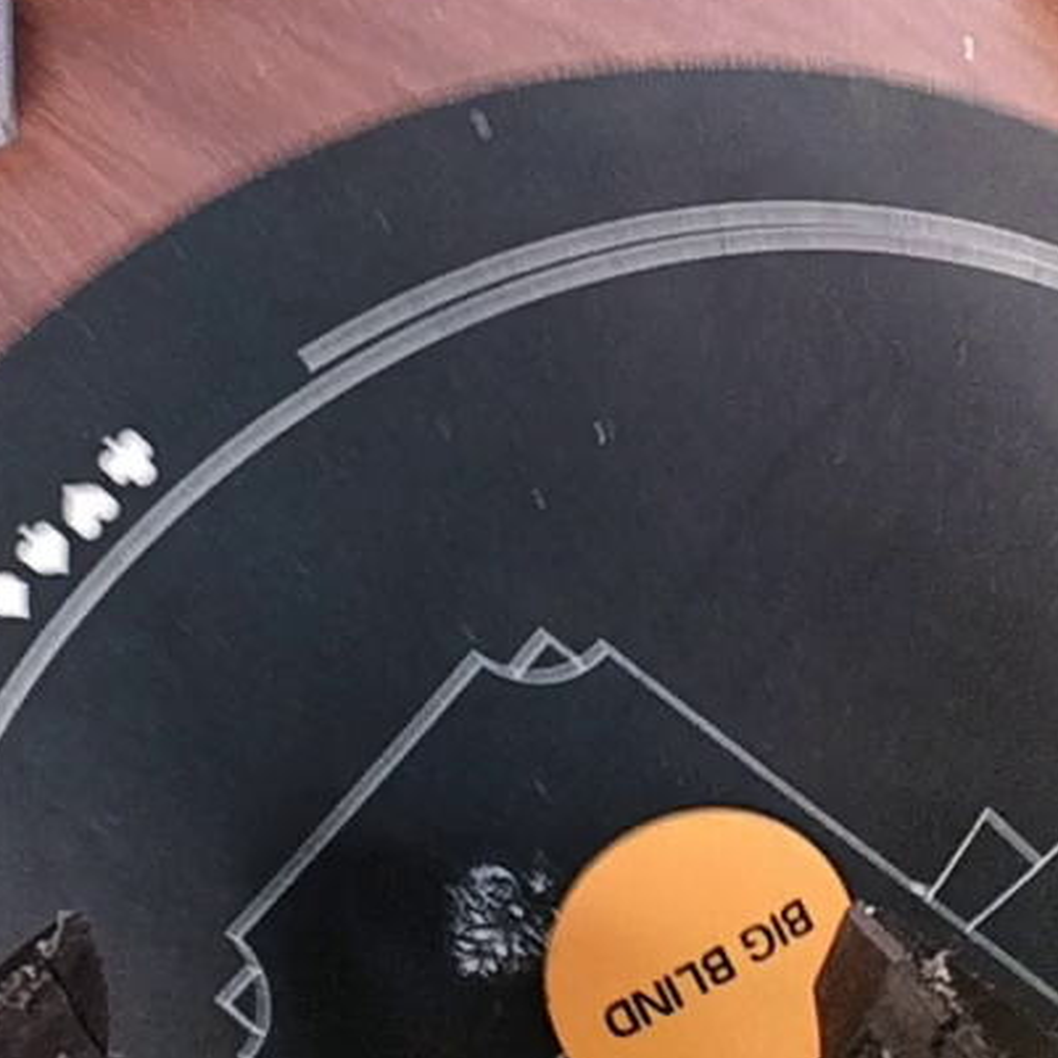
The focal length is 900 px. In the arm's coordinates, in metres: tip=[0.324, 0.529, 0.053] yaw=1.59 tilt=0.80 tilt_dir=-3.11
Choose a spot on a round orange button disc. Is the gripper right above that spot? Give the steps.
Round orange button disc: pixel (695, 932)
Going straight down, the gripper lands at: (476, 950)
Offset right in the picture ~ 0.033 m
Offset up in the picture ~ 0.001 m
Picture right, in the arm's axes = (cos(yaw), sin(yaw)) = (cos(1.59), sin(1.59)) = (-0.019, 1.000)
Picture up, in the arm's axes = (-sin(yaw), cos(yaw)) = (-1.000, -0.019)
Move = offset right * picture right + offset up * picture up = 0.033 * (-0.019, 1.000) + 0.001 * (-1.000, -0.019) = (-0.002, 0.033) m
Target = tip + move = (0.324, 0.529) + (-0.002, 0.033) = (0.322, 0.562) m
Distance to move = sqrt((-0.002)**2 + 0.033**2) = 0.033 m
Lined up (within 0.02 m)? 0.033 >= 0.02, so no
